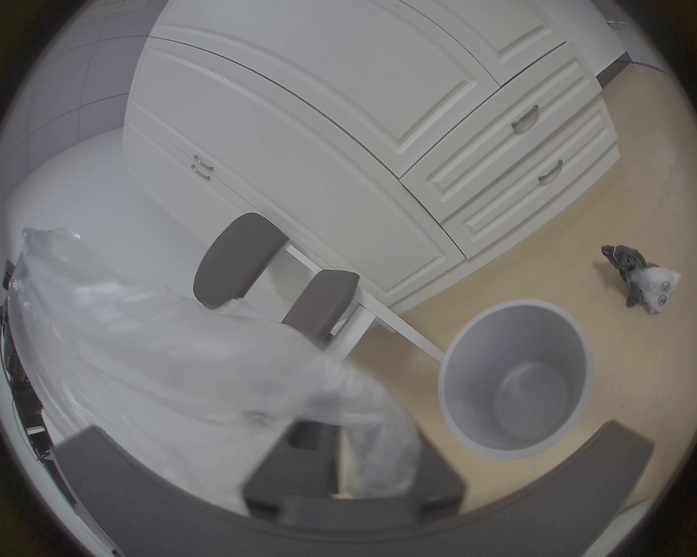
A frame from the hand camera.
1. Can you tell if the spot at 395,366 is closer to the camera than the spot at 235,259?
no
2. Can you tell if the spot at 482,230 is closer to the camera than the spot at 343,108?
no
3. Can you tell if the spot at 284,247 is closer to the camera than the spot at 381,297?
yes
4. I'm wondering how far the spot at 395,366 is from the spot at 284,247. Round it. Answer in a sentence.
In the real scene, the spot at 284,247 and the spot at 395,366 are separated by 61 cm, point to point.
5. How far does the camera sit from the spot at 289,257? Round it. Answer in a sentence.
In camera coordinates, the spot at 289,257 has a depth of 75 cm.
